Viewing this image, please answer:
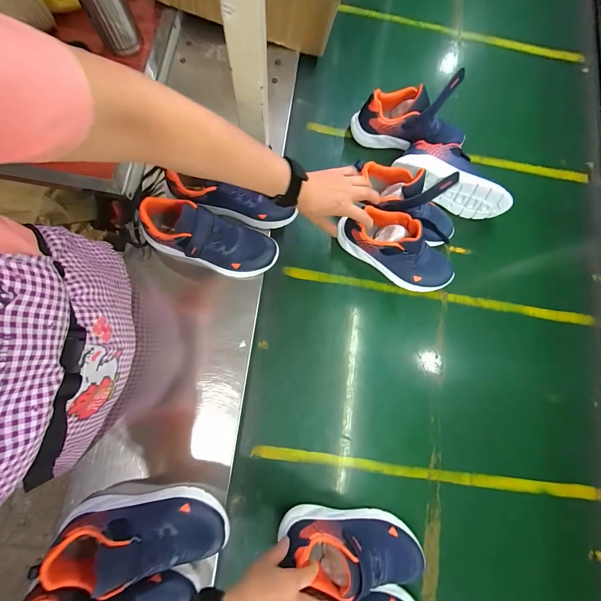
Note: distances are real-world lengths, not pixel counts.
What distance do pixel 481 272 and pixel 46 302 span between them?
113.1 cm

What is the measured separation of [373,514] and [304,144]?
774mm

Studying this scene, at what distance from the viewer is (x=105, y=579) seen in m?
0.37

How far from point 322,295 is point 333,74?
2.096 feet

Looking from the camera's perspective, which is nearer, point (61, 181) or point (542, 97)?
point (61, 181)

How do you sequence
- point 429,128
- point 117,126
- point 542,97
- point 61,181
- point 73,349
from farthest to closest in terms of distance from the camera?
point 542,97 → point 429,128 → point 61,181 → point 73,349 → point 117,126

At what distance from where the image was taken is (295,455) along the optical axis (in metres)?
0.54

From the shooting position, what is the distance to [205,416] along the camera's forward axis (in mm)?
504

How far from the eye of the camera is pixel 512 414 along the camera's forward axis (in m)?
0.65

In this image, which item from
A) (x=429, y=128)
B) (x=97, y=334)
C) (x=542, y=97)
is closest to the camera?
(x=97, y=334)

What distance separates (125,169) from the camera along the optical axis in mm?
515

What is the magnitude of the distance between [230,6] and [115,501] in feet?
2.24

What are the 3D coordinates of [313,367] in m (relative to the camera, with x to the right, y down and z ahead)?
(0.026, 0.138, 0.583)

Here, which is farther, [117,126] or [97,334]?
[97,334]

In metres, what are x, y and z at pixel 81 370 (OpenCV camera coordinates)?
(-0.258, 0.082, 0.332)

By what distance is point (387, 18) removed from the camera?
0.73 metres

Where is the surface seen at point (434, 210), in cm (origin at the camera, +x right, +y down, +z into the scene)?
(28.0, -19.0, 59.7)

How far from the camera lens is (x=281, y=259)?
58.8 centimetres

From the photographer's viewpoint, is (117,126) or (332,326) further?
(332,326)

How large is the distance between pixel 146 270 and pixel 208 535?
464mm

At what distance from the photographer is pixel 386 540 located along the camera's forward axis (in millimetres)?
502

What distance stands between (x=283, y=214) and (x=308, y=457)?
1.525ft

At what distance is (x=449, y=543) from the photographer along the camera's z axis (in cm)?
80.5
